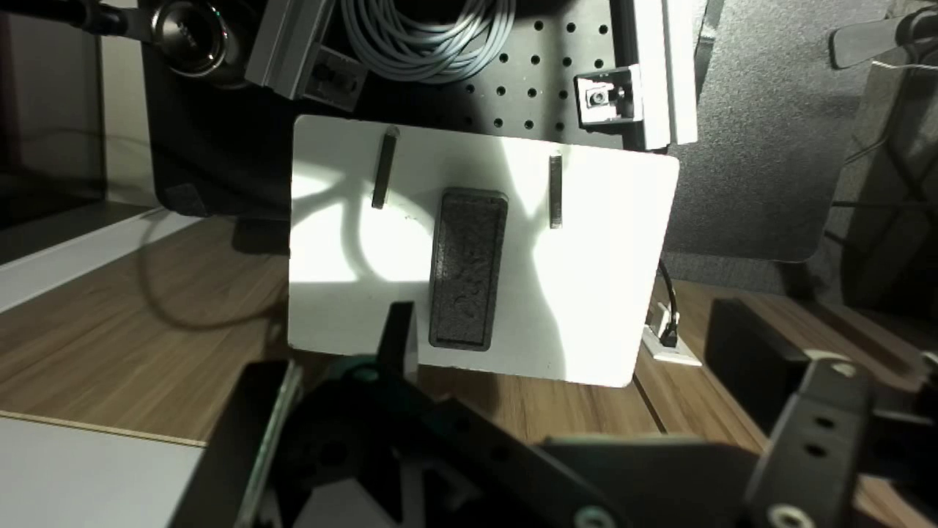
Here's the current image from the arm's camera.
[request] Looking at the eraser, how wide is it?
[reply] 5.6 cm
[request] Measure longest side of the eraser.
[reply] 13.1 cm
[request] Please tell me the depth of the table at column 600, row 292 as seen from the camera.
[reply] 44.2 cm
